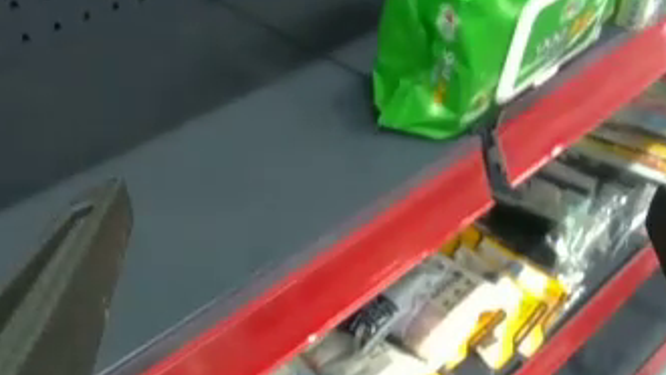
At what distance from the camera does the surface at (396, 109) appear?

41.0cm

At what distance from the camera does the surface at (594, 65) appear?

47.6cm

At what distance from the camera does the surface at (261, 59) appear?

50.2cm

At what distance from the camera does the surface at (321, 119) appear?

43.5cm

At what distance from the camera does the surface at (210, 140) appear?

42.1cm

